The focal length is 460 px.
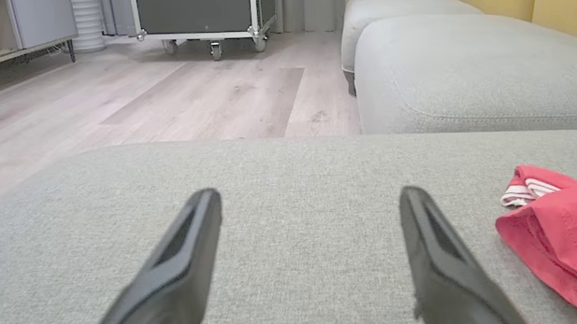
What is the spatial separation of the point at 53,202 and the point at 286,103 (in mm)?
1523

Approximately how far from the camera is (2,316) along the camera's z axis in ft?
0.868

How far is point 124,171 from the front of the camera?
44.3 cm

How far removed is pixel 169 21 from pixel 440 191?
2610 mm

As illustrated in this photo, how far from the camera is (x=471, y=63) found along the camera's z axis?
0.822 m

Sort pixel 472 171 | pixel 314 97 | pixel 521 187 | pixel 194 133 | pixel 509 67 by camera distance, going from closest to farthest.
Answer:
pixel 521 187 → pixel 472 171 → pixel 509 67 → pixel 194 133 → pixel 314 97

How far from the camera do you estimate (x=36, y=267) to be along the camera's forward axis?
1.002 feet

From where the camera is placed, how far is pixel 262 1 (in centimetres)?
279.0

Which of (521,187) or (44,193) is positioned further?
(44,193)

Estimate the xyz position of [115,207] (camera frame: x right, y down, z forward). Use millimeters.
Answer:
(-138, 37, 370)

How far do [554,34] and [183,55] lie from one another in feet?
7.435

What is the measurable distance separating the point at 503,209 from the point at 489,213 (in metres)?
0.012

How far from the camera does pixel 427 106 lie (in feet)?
2.317

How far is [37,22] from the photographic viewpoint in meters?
2.518

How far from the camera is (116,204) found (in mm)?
376

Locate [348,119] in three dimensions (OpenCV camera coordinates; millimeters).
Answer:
(220, -155, 1667)

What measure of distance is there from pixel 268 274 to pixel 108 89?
7.147 ft

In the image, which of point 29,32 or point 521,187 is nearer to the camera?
point 521,187

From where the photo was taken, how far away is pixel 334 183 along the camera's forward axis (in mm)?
374

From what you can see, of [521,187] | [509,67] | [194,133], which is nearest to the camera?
[521,187]

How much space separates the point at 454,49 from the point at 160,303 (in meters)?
0.965

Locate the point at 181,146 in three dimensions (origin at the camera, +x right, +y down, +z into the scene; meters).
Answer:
(-0.116, -0.018, 0.505)
